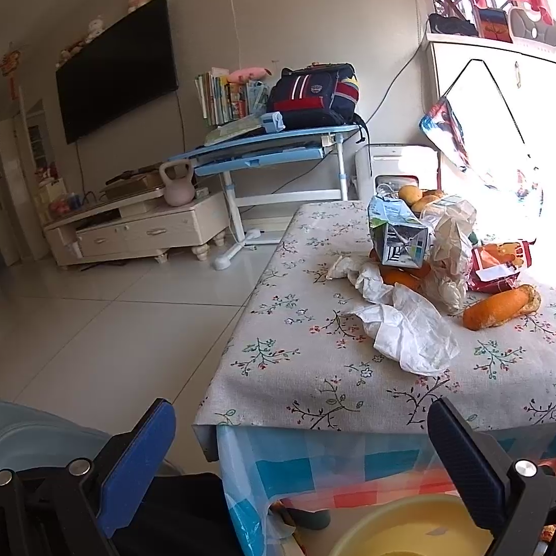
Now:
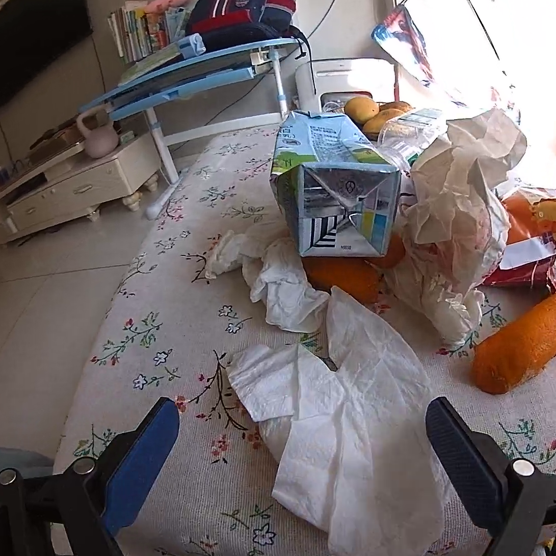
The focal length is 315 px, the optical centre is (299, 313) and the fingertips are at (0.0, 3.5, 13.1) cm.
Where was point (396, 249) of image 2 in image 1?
[426, 267]
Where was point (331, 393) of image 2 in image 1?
[397, 316]
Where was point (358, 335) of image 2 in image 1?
[408, 300]
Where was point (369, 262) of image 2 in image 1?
[413, 275]
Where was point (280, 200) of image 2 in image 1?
[374, 238]
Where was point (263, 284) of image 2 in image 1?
[362, 279]
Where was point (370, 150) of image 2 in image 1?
[415, 220]
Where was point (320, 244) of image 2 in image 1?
[392, 259]
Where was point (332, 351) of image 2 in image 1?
[395, 308]
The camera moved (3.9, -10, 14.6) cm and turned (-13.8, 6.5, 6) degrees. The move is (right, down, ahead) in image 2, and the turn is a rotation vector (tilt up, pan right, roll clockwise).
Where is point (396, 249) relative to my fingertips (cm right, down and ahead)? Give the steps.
Match in image 1: (426, 267)
Lens distortion: too large to triangulate
Estimated depth ≈ 14.9 cm
Right of the camera ≈ 4.8 cm
Down from the camera ≈ -3.2 cm
Offset = (right, down, depth) - fingertips = (4.8, -3.2, 14.9) - (0.0, 3.5, 13.1) = (4.8, -6.7, 1.8) cm
Would the fingertips close on that exact spot? no
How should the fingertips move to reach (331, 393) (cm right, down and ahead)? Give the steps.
Match in image 1: (397, 316)
Lens distortion: small
Corrected for the turn = (397, 316) rotated by (13.8, -6.5, -6) degrees = (357, 231)
Shift in y = 231 - 393 = -162 px
Pixels from centre = 231 - 313 = -82 px
Depth = (focal length * move down - pixels from centre * move ahead) / shift = (315 * (-10) - (-82) * 14.6) / (-162) = (-3150 - (-1197.2)) / (-162) = -1952.8 / (-162) = 12.1 cm
Right of the camera = (x - centre x) * depth / focal length = (331 - 299) * 12.1 / 315 = 1.2 cm
Down from the camera = (y - centre y) * depth / focal length = (393 - 313) * 12.1 / 315 = 3.1 cm
Offset = (right, down, depth) - fingertips = (1.2, 3.1, 12.1) - (0.0, 3.5, 13.1) = (1.2, -0.4, -1.0) cm
Would the fingertips close on that exact spot? yes
